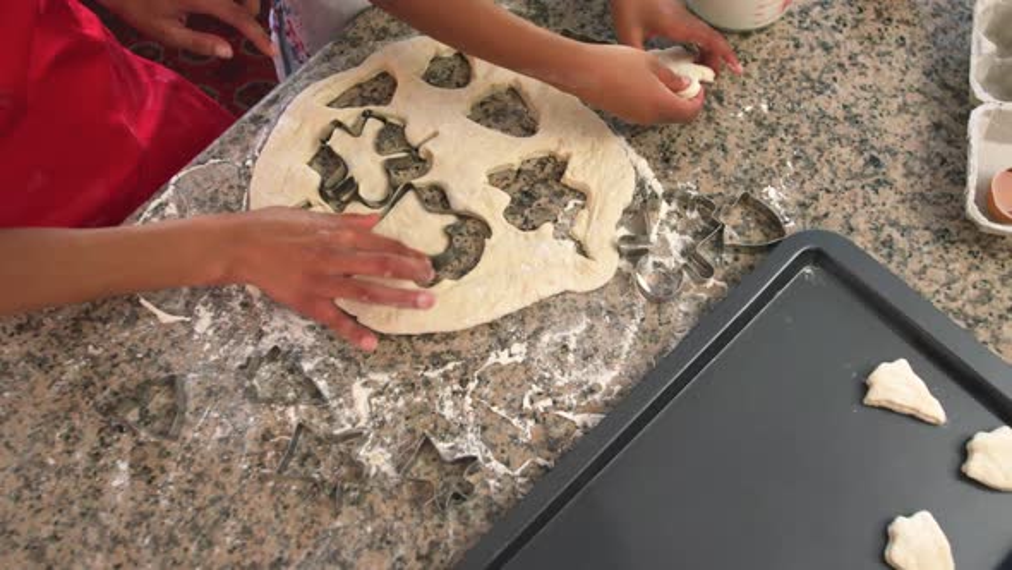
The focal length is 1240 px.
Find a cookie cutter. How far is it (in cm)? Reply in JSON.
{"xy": [343, 177], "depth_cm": 101.3}
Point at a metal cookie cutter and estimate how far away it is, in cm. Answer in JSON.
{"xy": [645, 263], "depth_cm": 96.7}
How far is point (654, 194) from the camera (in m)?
0.994
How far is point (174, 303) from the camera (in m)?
0.965
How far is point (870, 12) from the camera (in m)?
1.085
